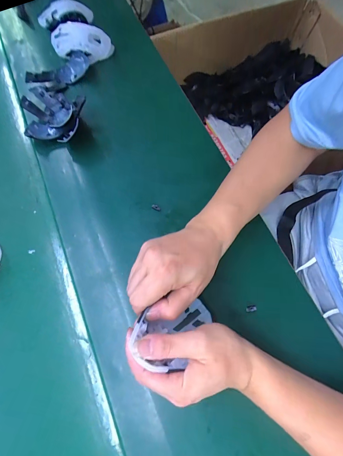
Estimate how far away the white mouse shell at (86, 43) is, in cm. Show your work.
Edge pixels: (50, 34), (114, 49)
True span ≈ 14.1 cm
Span in pixels = √((114 − 50)² + (49 − 34)²) = 66 px
Focal length ≈ 250 px
Depth = focal length × true span ÷ span in pixels = 250 × 14.1 ÷ 66 = 53.4 cm
